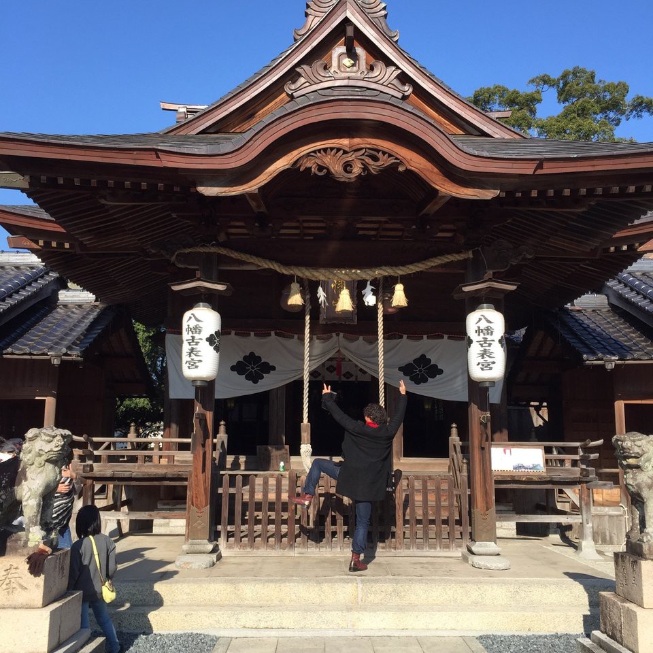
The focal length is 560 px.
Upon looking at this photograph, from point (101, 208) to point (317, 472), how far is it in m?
4.24

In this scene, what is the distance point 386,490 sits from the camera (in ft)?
21.4

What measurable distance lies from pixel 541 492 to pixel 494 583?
16.5 feet

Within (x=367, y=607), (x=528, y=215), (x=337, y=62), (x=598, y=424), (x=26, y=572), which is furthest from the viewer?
(x=598, y=424)

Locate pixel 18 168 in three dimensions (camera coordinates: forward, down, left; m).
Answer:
(5.95, -1.67, 3.26)

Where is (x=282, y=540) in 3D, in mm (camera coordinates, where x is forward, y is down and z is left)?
(7195, 2740, 562)

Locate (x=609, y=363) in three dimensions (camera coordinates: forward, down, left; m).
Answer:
(9.72, 0.64, -4.89)

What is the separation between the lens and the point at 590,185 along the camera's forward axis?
617 centimetres

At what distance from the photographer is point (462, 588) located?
5.46 meters

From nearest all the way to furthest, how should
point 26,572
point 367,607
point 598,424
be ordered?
1. point 26,572
2. point 367,607
3. point 598,424

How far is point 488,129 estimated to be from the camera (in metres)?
8.48

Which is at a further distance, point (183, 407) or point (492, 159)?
point (183, 407)

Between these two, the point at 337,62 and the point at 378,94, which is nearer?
the point at 378,94

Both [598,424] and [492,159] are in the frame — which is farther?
[598,424]

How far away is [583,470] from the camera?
7945mm

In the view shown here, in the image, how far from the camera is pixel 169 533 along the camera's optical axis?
8.90 meters

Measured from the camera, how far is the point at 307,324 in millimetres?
7324

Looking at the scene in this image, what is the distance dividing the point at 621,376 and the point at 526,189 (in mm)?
5974

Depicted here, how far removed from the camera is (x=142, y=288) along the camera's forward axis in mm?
10727

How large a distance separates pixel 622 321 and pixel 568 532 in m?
4.64

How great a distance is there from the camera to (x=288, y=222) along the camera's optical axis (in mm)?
7168

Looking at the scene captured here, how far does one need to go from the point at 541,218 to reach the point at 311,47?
14.4 feet

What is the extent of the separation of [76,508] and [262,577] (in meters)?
5.97
